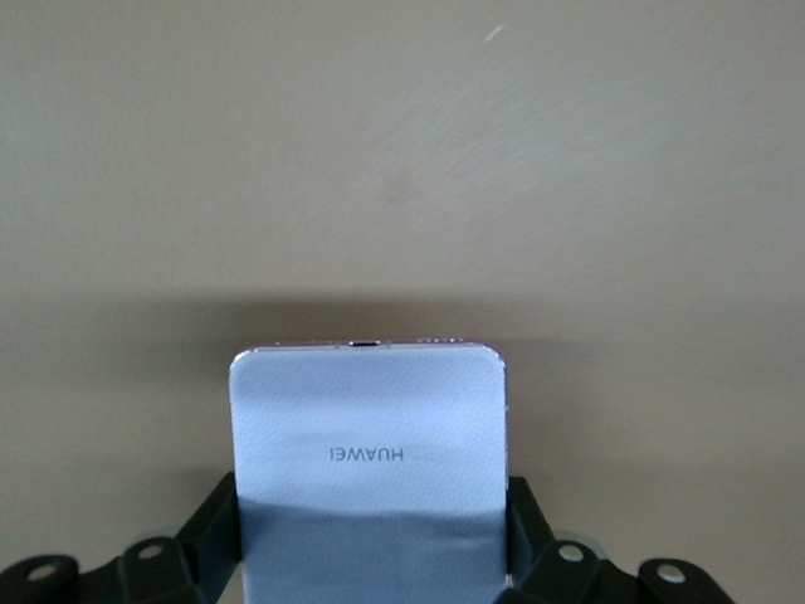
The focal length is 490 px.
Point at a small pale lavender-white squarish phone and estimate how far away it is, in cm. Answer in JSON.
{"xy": [370, 443], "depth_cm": 12.6}
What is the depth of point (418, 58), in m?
0.16
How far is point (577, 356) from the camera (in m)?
0.17
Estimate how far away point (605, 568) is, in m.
0.11
